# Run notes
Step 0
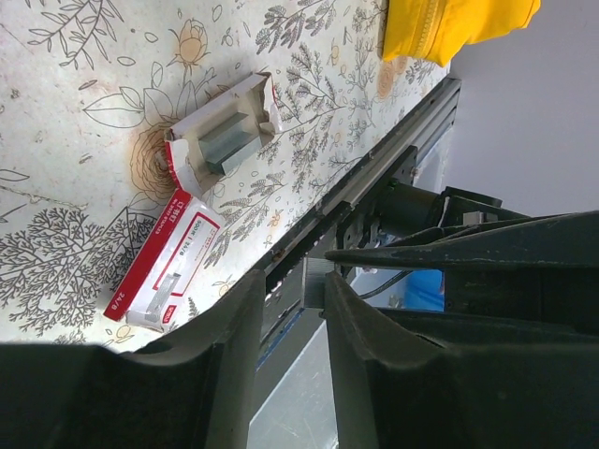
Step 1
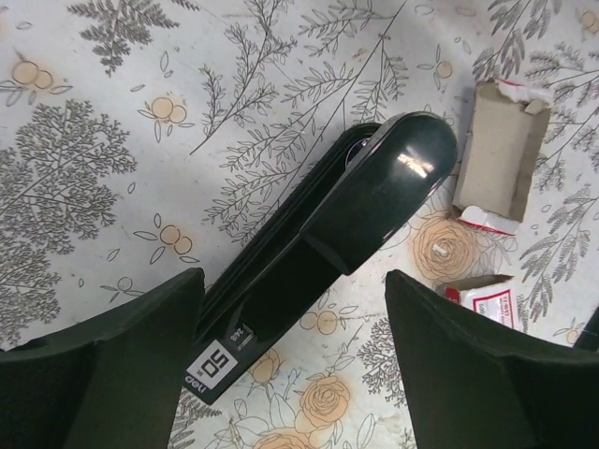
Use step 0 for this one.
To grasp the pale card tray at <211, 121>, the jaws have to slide left.
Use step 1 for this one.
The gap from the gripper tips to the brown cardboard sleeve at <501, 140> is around 147 mm.
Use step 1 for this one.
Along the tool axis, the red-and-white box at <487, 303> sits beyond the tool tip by 9 mm.
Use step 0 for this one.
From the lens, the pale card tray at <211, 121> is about 187 mm away.
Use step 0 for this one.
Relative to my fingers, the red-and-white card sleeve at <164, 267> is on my left.
